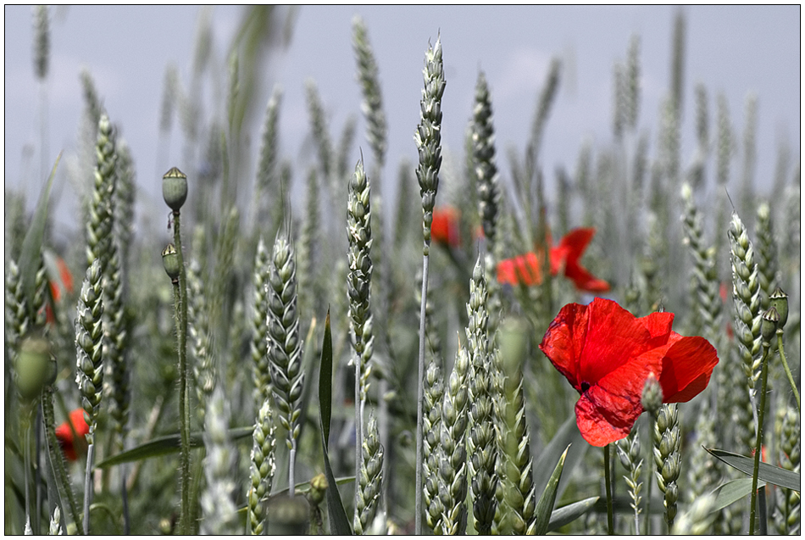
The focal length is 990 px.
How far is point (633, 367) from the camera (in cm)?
43.4
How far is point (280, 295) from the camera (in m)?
0.400
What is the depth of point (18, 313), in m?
0.468
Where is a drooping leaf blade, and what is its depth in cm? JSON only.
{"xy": [324, 420], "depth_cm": 41.5}
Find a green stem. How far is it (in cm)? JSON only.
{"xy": [181, 378], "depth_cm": 40.3}
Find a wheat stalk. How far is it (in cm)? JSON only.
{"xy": [285, 344], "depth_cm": 40.0}
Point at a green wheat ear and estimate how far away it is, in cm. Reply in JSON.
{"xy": [480, 407], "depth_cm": 36.8}
